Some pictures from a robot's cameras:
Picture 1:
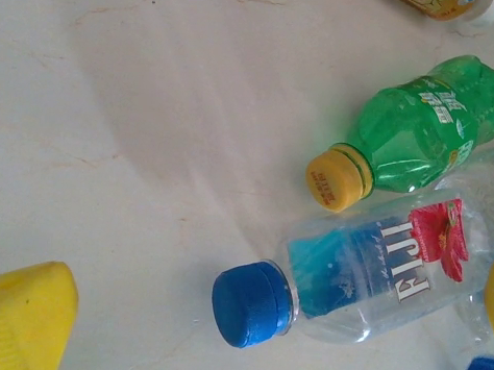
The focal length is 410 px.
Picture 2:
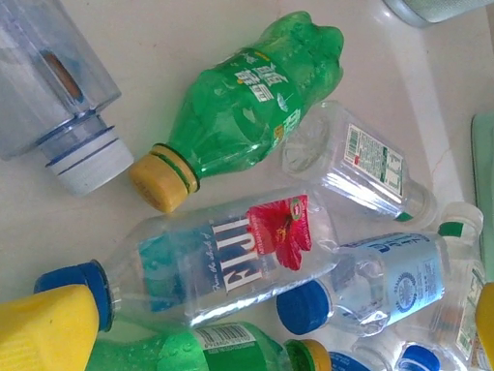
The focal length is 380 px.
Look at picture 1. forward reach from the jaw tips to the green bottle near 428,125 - 12.8 cm.
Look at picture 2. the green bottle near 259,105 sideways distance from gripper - 1.3 cm left.
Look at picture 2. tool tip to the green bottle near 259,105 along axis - 12.6 cm.
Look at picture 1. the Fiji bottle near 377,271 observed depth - 17.5 cm.
